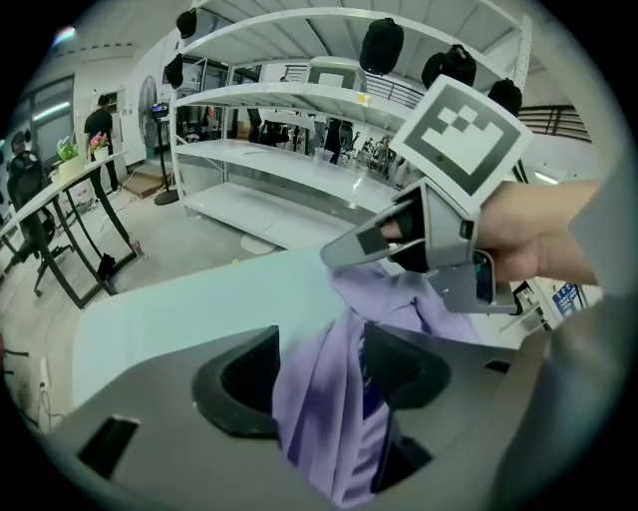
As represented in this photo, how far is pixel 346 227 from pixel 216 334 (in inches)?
50.07

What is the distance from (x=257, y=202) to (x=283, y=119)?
47.21 inches

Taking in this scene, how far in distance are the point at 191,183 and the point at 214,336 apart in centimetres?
246.3

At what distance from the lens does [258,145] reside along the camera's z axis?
105.4 cm

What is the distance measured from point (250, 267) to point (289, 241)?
2.700 ft

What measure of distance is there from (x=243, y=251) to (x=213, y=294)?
100.2 centimetres

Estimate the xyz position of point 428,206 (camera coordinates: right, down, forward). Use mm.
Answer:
(70, -31, 81)

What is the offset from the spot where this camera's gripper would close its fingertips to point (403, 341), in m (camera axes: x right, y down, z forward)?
(0.032, -0.012, -0.050)

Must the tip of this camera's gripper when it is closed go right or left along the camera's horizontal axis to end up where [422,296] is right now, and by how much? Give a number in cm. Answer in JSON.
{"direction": "right", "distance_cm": 9.9}

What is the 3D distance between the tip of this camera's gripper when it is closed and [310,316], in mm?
49

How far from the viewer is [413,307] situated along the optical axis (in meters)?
0.136

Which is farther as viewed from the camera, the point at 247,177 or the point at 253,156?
the point at 247,177

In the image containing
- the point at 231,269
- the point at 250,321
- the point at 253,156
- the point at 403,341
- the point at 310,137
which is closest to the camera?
the point at 403,341

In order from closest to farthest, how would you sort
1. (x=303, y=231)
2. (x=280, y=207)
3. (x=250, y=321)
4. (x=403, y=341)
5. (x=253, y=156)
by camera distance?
(x=403, y=341) < (x=250, y=321) < (x=253, y=156) < (x=303, y=231) < (x=280, y=207)

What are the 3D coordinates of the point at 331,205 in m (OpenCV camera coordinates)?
(0.117, -0.467, 1.376)

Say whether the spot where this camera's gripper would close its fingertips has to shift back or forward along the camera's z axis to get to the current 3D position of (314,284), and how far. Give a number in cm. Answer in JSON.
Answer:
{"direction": "forward", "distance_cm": 7.4}

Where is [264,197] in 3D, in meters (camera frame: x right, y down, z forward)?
(-0.529, -0.559, 1.363)

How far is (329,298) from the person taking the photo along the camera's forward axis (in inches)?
6.90

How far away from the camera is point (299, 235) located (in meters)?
1.054

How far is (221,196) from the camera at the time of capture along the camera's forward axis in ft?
4.014

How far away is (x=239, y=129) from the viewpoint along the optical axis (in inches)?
151.35

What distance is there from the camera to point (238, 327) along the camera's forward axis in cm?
12.5

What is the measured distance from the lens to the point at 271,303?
15.2cm

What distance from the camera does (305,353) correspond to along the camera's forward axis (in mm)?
121

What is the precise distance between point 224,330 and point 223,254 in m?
1.041

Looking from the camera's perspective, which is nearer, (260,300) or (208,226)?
(260,300)

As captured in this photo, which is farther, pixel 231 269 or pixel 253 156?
pixel 253 156
